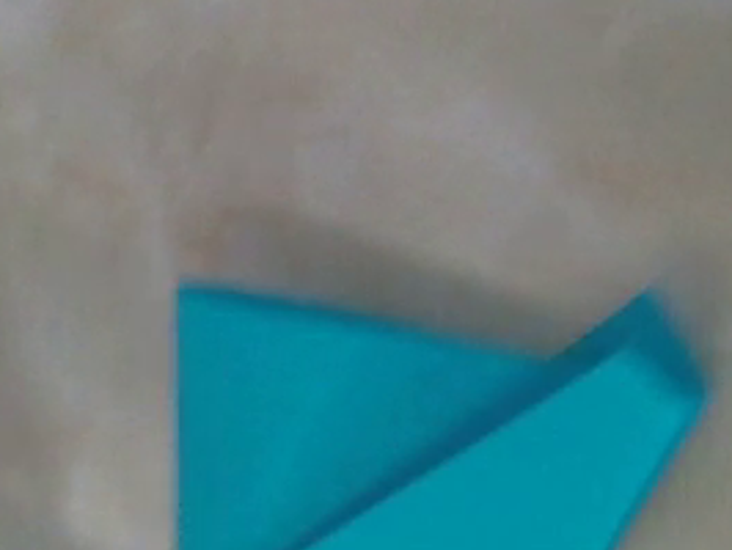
- Tell me the distance from the viewpoint to the plane seen at <433, 455>.
- 0.156 meters
- What depth does the camera see the surface at <232, 422> at?
- 0.177 meters
- Report the depth value at the surface at <169, 350>.
- 0.195 meters
- Which one is closer up, the surface at <229, 301> or the surface at <620, 444>?
- the surface at <620, 444>
- does the camera sit more than 0.1 meters from the surface at <411, 276>
True or false?
- true
